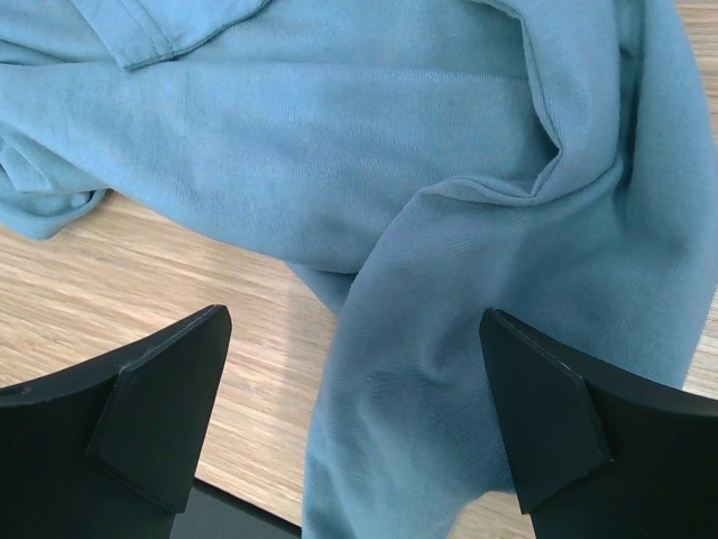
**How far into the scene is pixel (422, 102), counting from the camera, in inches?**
That's 6.0 inches.

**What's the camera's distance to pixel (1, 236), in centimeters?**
Pixel (1, 236) sits about 26.0 centimeters away.

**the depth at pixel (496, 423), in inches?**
Maybe 5.7 inches.

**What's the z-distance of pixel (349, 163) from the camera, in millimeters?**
I'd say 157 millimeters.

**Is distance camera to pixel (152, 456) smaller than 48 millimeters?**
no

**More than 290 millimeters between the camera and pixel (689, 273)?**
no

